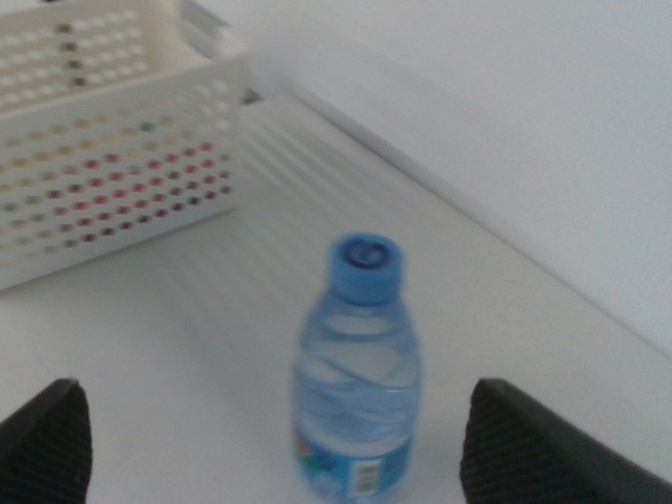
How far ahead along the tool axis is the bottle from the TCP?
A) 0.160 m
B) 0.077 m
A

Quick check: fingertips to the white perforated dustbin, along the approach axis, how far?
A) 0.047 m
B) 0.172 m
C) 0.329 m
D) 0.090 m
C

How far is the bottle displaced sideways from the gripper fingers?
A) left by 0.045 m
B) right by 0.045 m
B

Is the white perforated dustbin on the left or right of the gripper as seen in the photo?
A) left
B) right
A

